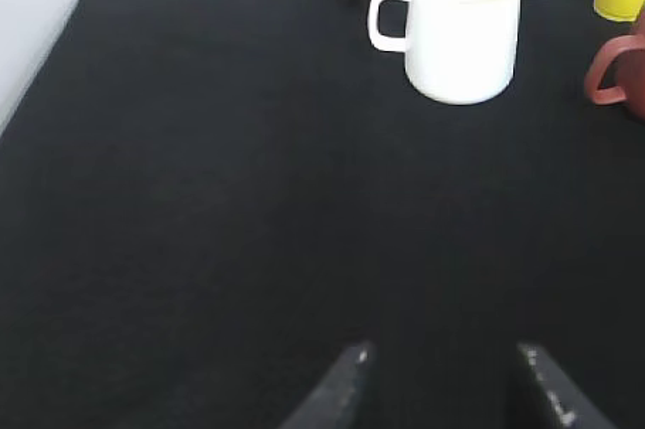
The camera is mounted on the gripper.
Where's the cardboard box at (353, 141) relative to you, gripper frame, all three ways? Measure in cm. Not in this picture.
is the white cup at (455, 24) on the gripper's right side Yes.
